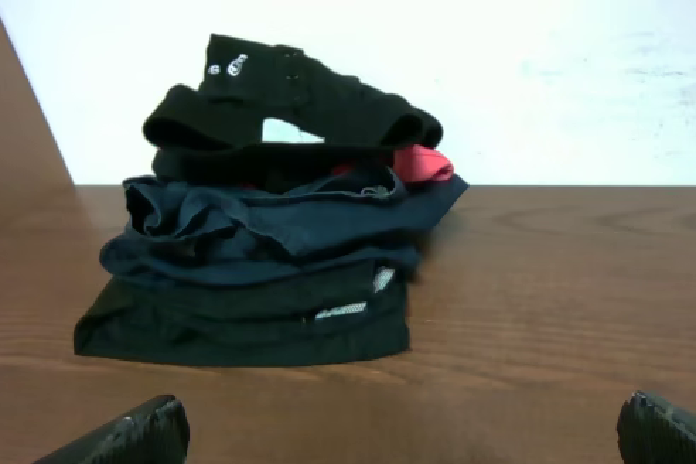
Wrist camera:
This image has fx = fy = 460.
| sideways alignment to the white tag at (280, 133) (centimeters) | left: 9 |
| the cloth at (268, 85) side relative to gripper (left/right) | left |
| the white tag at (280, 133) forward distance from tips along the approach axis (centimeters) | 28 |
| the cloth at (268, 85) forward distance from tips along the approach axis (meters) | 0.36 |
